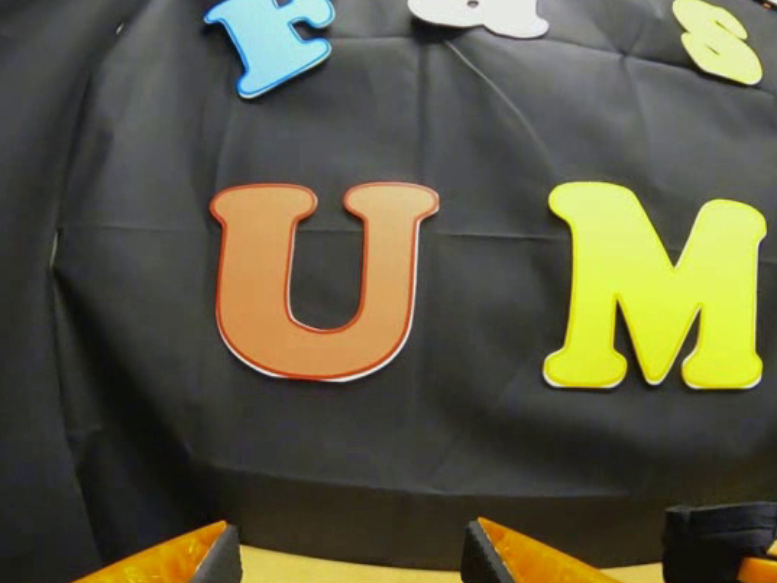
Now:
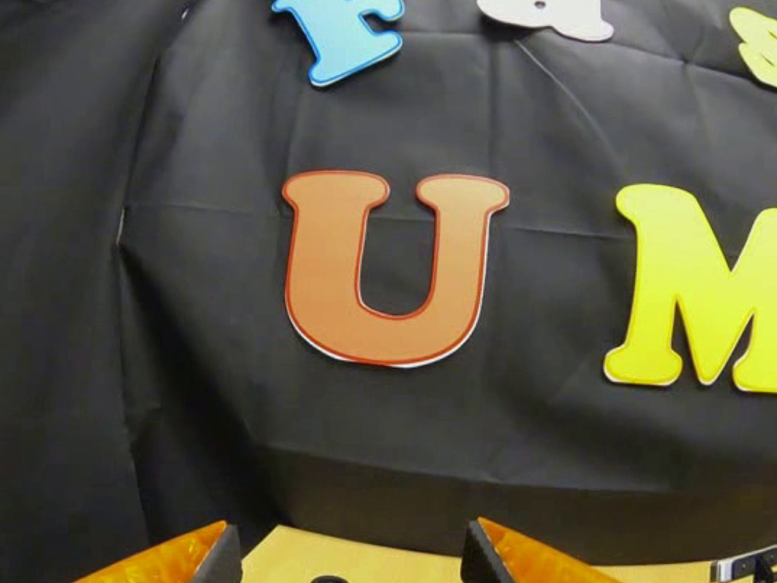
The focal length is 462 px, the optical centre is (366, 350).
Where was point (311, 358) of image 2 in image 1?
[244, 375]
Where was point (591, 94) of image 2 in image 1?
[523, 93]
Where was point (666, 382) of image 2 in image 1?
[610, 384]
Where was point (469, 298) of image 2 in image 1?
[401, 308]
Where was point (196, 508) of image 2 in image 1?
[145, 528]
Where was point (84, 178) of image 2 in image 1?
[18, 200]
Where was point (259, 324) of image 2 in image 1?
[192, 343]
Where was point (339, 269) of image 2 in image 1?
[268, 284]
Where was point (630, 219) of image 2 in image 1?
[564, 218]
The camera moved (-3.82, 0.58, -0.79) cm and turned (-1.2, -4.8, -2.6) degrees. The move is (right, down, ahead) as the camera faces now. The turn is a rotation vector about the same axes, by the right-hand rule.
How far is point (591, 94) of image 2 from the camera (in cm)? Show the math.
Match in image 1: (523, 93)
Lens distortion: too large to triangulate
Estimated depth ≈ 48.3 cm
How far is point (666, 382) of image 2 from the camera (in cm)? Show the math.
Match in image 1: (610, 384)
Lens distortion: too large to triangulate
Estimated depth ≈ 50.5 cm
